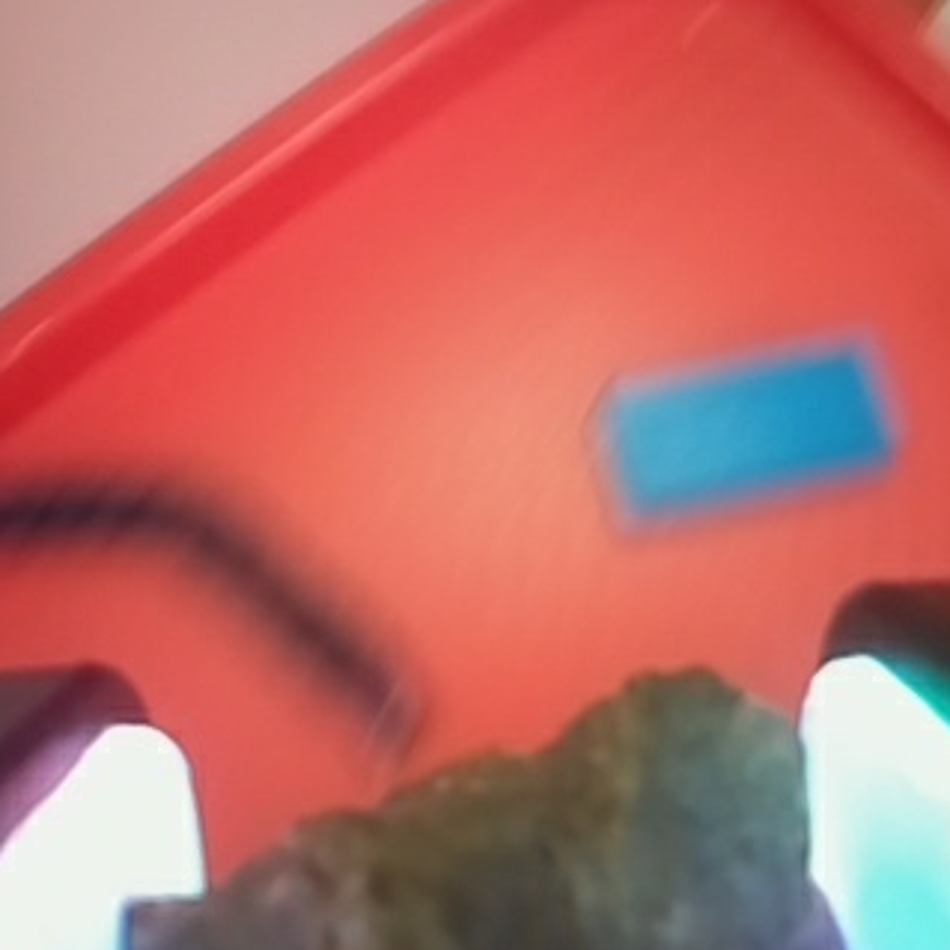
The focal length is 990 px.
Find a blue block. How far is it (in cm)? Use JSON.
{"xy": [740, 430], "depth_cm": 23.6}
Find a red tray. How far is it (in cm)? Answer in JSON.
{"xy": [668, 144], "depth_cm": 26.2}
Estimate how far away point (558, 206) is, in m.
0.260
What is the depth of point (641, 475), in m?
0.235
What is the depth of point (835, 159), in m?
0.257
